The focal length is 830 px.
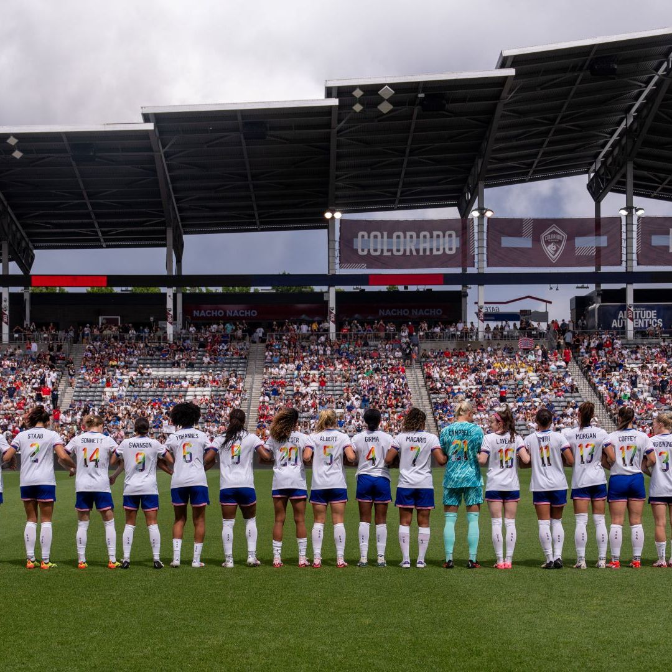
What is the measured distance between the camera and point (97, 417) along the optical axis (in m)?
10.0

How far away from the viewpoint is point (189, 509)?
18.2 m

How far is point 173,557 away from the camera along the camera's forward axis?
9961 mm

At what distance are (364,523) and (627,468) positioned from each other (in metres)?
3.32

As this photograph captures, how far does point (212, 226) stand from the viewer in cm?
4916

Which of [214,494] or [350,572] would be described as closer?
[350,572]

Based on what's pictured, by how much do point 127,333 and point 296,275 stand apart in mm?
10378

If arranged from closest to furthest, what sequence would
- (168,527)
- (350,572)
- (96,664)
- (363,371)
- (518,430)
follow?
(96,664), (350,572), (168,527), (518,430), (363,371)

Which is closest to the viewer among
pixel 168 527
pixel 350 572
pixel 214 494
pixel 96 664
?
pixel 96 664

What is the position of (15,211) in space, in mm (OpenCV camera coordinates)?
(-17880, -6920, 46031)

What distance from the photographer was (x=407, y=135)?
130 feet

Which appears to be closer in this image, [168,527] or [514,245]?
[168,527]

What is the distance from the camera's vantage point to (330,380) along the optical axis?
40250 mm

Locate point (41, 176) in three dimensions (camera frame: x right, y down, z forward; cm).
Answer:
(-1499, -812, 4200)

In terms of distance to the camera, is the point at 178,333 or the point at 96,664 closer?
the point at 96,664

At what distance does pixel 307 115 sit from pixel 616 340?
19.7m

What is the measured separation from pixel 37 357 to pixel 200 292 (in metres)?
10.9

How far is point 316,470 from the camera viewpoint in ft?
33.5

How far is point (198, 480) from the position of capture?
10.0 meters

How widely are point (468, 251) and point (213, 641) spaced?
39.5 meters

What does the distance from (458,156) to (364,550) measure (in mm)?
35092

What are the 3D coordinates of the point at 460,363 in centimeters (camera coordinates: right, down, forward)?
(621, 135, 4128)

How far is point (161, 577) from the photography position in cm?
934
